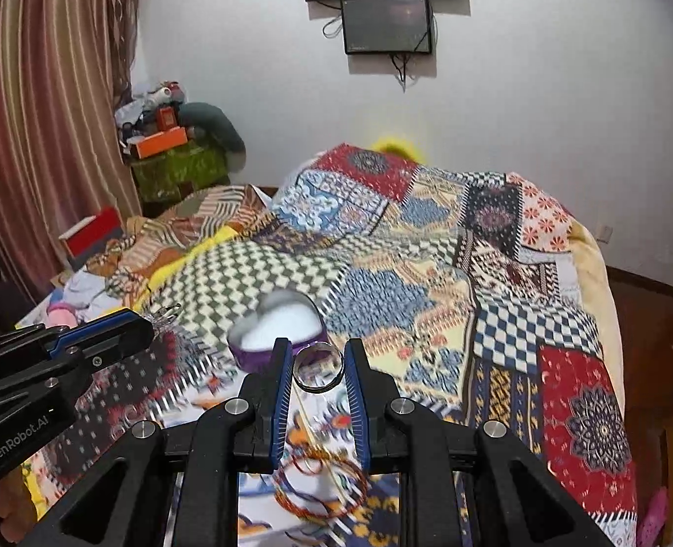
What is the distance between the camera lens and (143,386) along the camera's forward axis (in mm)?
253

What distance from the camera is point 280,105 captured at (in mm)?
1443

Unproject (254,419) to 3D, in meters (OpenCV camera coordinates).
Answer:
(-0.021, 0.039, 0.073)

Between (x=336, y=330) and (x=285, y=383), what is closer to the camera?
(x=285, y=383)

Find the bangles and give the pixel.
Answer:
(323,487)

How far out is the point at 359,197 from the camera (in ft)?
2.164

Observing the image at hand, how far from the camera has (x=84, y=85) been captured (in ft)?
3.490

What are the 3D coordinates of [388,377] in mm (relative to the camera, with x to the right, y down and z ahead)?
(17, 34, 95)

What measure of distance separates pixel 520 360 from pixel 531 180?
130.7 cm

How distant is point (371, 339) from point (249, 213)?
889 mm

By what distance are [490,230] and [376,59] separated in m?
1.048

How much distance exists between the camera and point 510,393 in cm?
24.5

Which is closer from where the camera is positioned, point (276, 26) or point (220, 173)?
point (276, 26)

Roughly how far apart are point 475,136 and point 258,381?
146.2 cm

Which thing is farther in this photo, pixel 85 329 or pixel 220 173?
pixel 220 173

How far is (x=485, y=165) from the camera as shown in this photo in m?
1.268

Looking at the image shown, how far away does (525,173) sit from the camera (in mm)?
1201

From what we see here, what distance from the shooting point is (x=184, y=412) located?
0.226 meters
